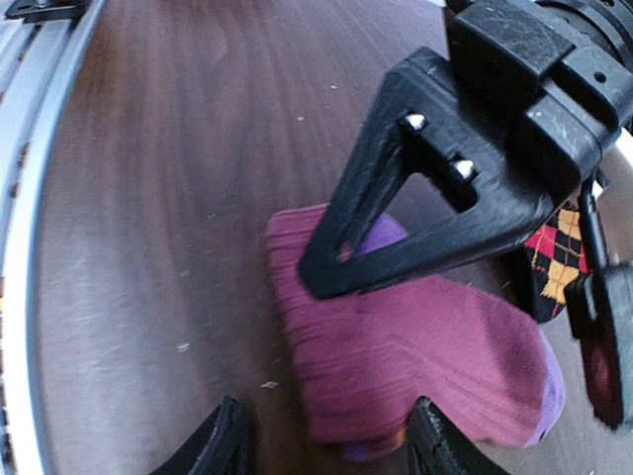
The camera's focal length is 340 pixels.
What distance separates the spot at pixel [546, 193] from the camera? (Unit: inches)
Approx. 2.8 in.

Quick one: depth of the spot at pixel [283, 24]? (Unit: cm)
Approx. 24.0 cm.

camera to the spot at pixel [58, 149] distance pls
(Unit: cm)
Approx. 12.1 cm.

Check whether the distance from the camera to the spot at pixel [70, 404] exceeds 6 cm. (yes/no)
Yes.

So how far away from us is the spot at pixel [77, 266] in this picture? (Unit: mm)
Approx. 104 mm.

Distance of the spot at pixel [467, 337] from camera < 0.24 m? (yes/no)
Yes.

